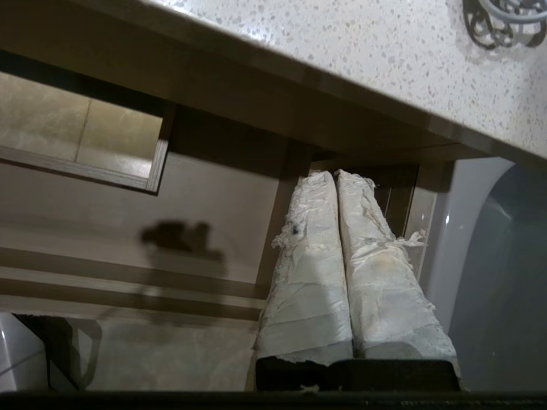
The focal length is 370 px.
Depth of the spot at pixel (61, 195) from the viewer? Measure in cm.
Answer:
Maybe 68.3 centimeters.
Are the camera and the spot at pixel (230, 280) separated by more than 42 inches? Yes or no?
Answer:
No.
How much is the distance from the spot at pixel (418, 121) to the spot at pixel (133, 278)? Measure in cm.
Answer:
It's about 58.2 centimeters.
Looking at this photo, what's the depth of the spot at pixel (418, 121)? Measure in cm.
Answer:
The spot at pixel (418, 121) sits about 28.6 centimeters away.
